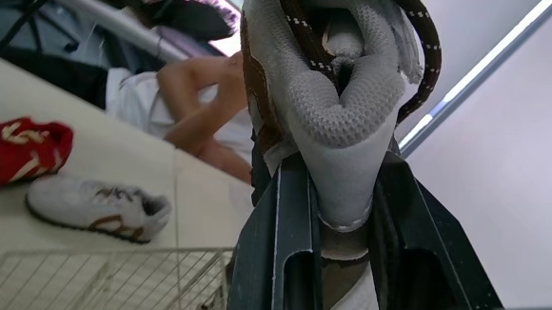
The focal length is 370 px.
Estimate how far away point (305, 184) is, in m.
0.071
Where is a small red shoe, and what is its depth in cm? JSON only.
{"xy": [34, 149], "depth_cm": 41.8}
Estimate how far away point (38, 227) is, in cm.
41.1
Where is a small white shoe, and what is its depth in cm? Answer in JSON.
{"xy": [119, 211], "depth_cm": 44.3}
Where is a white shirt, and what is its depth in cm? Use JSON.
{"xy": [134, 100], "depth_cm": 105.7}
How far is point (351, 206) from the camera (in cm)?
7.3
